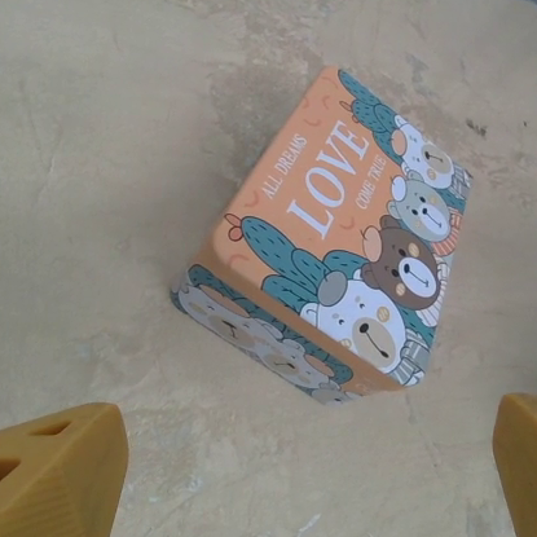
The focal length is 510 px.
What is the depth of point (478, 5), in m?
0.670
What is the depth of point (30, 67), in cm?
30.1
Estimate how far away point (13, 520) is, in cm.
6.1
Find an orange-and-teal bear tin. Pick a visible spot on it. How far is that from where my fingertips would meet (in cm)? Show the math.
Where the fingertips would meet: at (305, 420), depth ≈ 9.4 cm
Orange-and-teal bear tin: at (320, 272), depth ≈ 25.1 cm
Forward = object depth − fingertip depth = 25.1 − 9.4 = 15.7 cm
Right of the fingertips ≈ 0.8 cm
Down from the fingertips ≈ -1.6 cm
Total distance = √(forward² + right² + down²) = √(15.7² + 0.8² + (-1.6)²) = 15.8 cm
